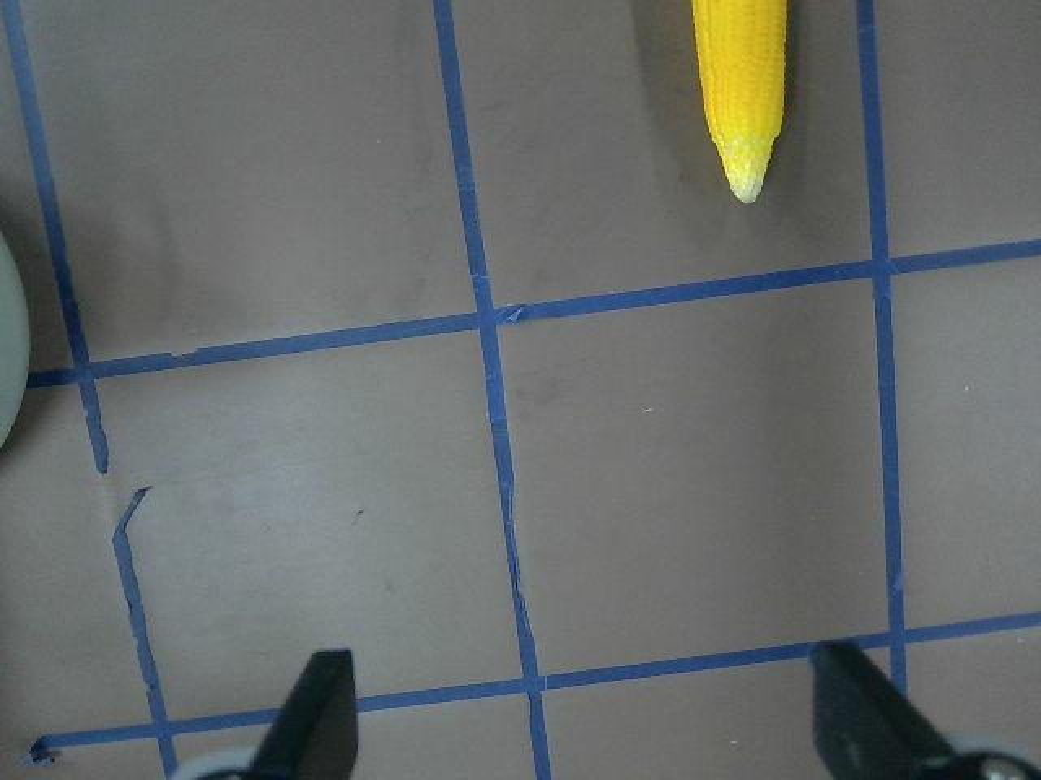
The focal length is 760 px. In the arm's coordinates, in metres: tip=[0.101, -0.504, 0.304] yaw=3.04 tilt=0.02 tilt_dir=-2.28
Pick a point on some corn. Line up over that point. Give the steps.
Corn: at (744, 82)
Where the gripper would land: (541, 444)
Gap right in the picture ≈ 0.107 m
Gap up in the picture ≈ 0.196 m
Picture right, in the arm's axes = (cos(yaw), sin(yaw)) = (cos(3.04), sin(3.04)) = (-0.995, 0.101)
Picture up, in the arm's axes = (-sin(yaw), cos(yaw)) = (-0.101, -0.995)
Move = gap right × picture right + gap up × picture up = 0.107 × (-0.995, 0.101) + 0.196 × (-0.101, -0.995) = (-0.126, -0.184) m
Goal = tip + move = (0.101, -0.504) + (-0.126, -0.184) = (-0.025, -0.688) m
Length of the move = √((-0.126)² + (-0.184)²) = 0.223 m
Lined up before the move (within 0.02 m)? 0.223 ≥ 0.02, so no
